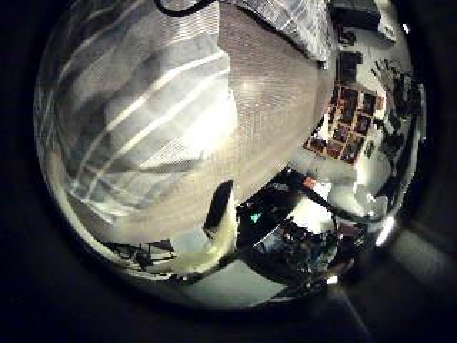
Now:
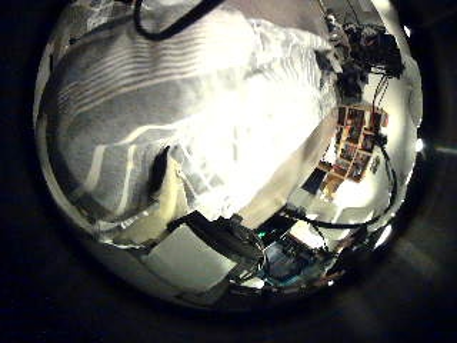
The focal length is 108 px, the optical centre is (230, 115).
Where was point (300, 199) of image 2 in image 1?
[306, 161]
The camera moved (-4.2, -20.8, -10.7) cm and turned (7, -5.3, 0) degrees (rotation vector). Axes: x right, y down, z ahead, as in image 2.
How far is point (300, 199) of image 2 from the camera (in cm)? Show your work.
In image 1: (306, 161)
Lens distortion: too large to triangulate
Estimated depth ≈ 37.3 cm
